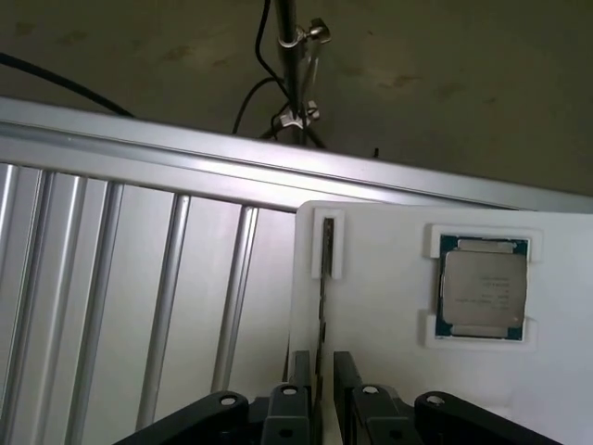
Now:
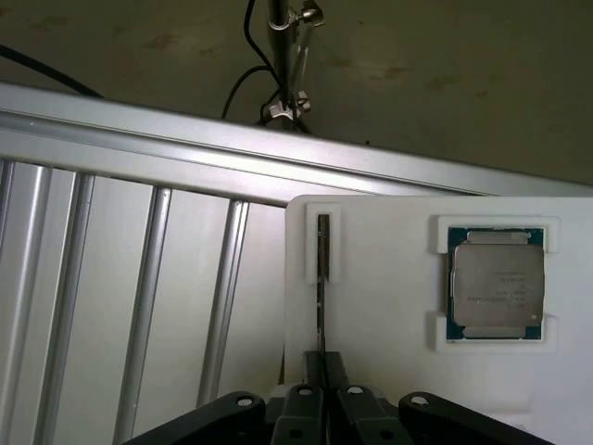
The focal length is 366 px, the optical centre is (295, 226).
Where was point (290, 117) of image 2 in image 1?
[300, 126]
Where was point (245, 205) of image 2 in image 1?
[255, 210]
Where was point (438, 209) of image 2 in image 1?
[432, 219]
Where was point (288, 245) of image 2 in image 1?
[294, 247]
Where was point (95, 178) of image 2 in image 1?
[124, 186]
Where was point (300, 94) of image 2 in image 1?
[310, 103]
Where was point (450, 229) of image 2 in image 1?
[443, 237]
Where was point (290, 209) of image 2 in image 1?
[299, 214]
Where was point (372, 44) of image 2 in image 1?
[382, 53]
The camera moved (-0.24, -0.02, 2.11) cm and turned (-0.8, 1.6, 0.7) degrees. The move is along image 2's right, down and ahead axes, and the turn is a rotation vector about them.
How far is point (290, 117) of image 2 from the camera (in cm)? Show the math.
Match in image 1: (300, 126)
Lens distortion: small
Corrected for the turn = (300, 126) rotated by (0.8, -1.6, -0.7) degrees = (289, 120)
Disparity in y = 120 - 117 = 3 px, too small to triangulate
Depth by eye ≈ 65.9 cm
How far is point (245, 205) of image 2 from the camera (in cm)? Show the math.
Match in image 1: (255, 210)
Lens distortion: small
Corrected for the turn = (255, 210) rotated by (0.8, -1.6, -0.7) degrees = (244, 205)
Disparity in x = 244 - 245 = -1 px, too small to triangulate
Depth by eye ≈ 18.7 cm
